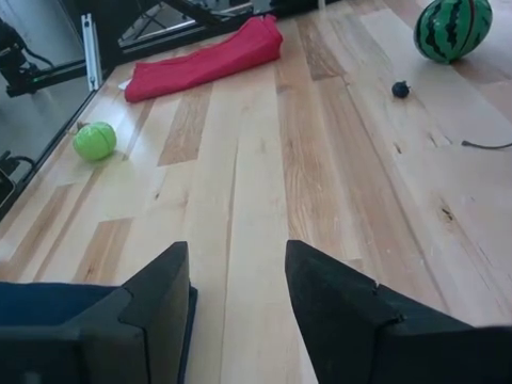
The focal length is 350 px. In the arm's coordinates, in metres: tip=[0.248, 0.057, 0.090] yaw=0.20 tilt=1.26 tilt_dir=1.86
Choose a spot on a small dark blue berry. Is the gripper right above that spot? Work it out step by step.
Small dark blue berry: pixel (401, 90)
Where the gripper would land: below the picture
Error right in the picture ≈ 0.158 m
Error up in the picture ≈ 0.246 m
Picture right, in the arm's axes = (cos(yaw), sin(yaw)) = (cos(0.20), sin(0.20)) = (0.980, 0.199)
Picture up, in the arm's axes = (-sin(yaw), cos(yaw)) = (-0.199, 0.980)
Move = error right × picture right + error up × picture up = 0.158 × (0.980, 0.199) + 0.246 × (-0.199, 0.980) = (0.106, 0.273) m
Goal = tip + move = (0.248, 0.057) + (0.106, 0.273) = (0.354, 0.330) m
Length of the move = √(0.106² + 0.273²) = 0.293 m
Lined up (within 0.02 m)? 0.293 ≥ 0.02, so no
